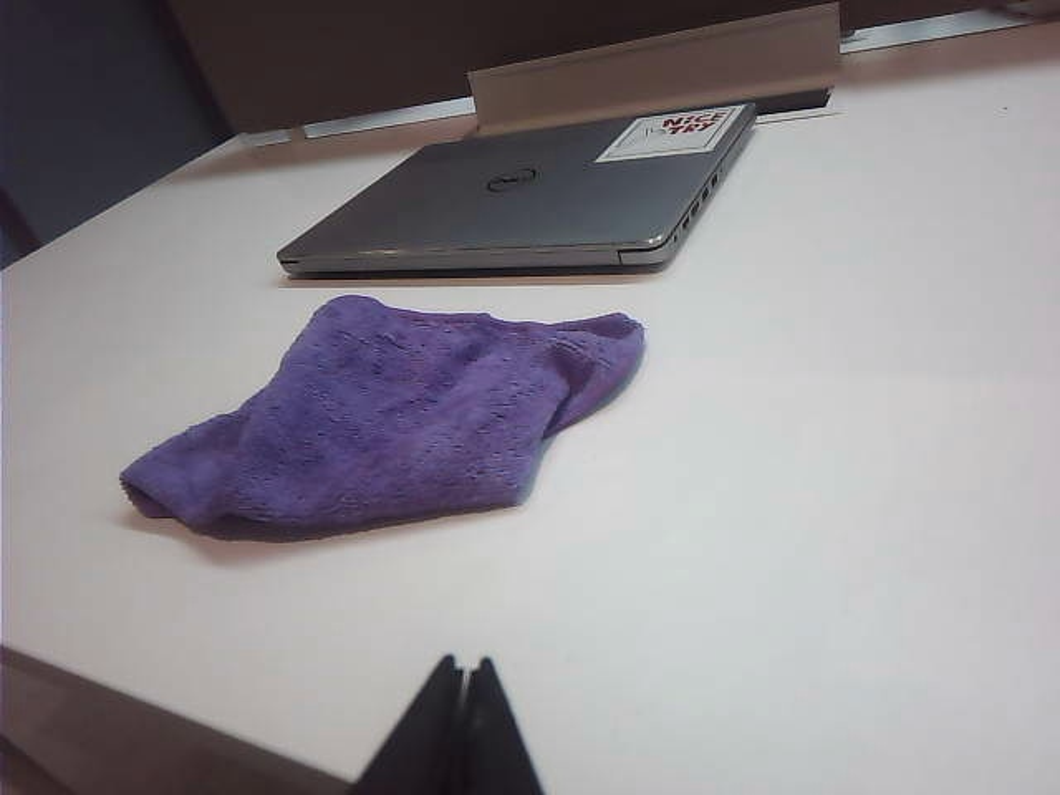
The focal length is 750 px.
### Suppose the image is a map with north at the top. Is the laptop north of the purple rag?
yes

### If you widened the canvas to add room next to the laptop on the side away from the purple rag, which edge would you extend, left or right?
right

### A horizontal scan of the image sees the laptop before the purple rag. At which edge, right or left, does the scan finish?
left

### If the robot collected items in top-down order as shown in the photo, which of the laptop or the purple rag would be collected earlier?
the laptop

